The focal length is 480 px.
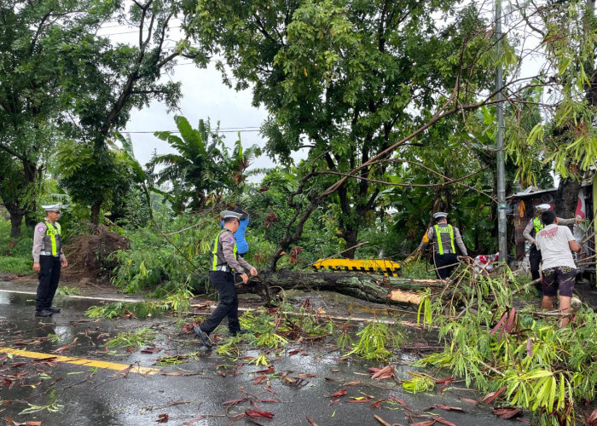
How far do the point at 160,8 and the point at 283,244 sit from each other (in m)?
10.6

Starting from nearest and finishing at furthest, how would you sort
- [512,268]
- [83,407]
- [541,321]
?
[83,407] < [541,321] < [512,268]

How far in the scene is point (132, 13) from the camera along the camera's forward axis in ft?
50.3

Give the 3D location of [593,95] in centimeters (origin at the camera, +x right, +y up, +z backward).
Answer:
(626, 249, -1016)

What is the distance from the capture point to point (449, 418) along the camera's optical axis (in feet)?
13.0

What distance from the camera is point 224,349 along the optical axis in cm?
594

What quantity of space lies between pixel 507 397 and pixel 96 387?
3.75 metres

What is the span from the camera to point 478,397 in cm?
444

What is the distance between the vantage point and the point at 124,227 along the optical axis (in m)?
16.2

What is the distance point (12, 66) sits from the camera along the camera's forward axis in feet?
55.8

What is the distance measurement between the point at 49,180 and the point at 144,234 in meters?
11.3

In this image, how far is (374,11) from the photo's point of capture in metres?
13.2

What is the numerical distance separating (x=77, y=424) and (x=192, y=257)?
5.95 metres

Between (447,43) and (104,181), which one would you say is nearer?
(447,43)

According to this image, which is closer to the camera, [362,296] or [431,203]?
[362,296]

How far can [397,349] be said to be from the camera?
236 inches

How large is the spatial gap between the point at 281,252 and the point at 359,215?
5.91 meters

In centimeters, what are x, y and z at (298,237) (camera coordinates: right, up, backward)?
(-1, -41, -805)

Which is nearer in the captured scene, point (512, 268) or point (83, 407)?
point (83, 407)

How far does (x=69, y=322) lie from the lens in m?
7.67

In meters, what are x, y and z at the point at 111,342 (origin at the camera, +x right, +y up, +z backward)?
(-2.44, -1.68, -6.23)

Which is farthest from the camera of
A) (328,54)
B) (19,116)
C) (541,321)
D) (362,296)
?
(19,116)

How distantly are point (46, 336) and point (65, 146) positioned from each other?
10.1 meters
